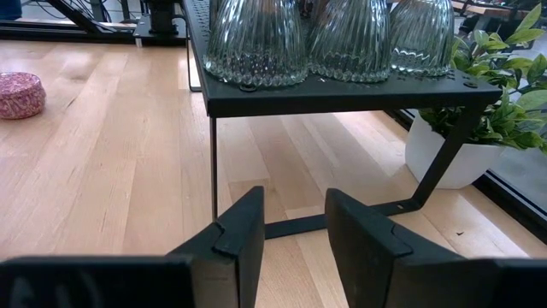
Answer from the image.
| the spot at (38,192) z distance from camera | 0.252 m |
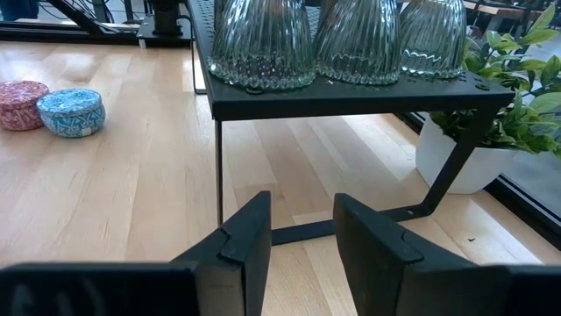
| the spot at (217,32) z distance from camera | 0.161 m |
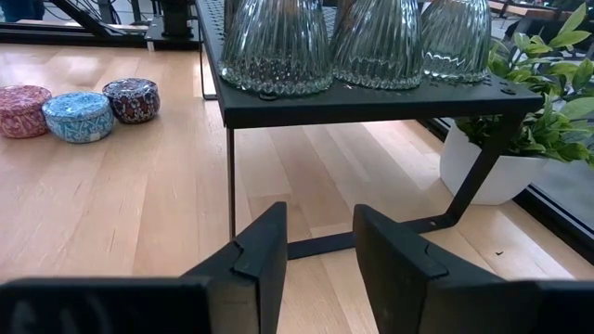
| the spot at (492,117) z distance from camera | 0.260 m |
